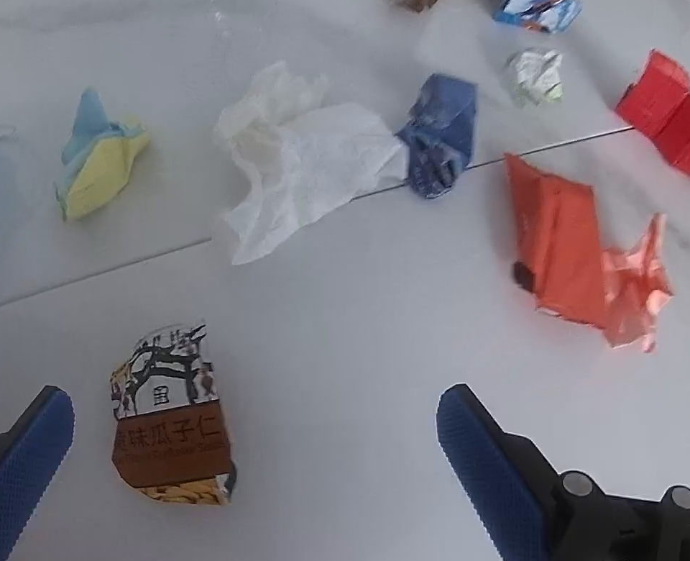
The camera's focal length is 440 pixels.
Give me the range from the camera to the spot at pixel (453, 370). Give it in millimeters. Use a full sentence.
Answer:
In this image, the depth of the spot at pixel (453, 370) is roughly 171 millimetres.
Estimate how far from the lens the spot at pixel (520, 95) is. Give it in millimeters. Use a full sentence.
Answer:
In camera coordinates, the spot at pixel (520, 95) has a depth of 225 millimetres.
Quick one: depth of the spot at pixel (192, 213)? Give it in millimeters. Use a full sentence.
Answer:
Measured from the camera, the spot at pixel (192, 213) is 187 millimetres away.
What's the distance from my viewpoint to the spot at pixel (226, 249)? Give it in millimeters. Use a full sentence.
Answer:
The range from the camera to the spot at pixel (226, 249) is 178 millimetres.
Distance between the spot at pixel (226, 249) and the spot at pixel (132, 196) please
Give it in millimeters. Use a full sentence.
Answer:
The 3D distance between the spot at pixel (226, 249) and the spot at pixel (132, 196) comes to 58 millimetres.
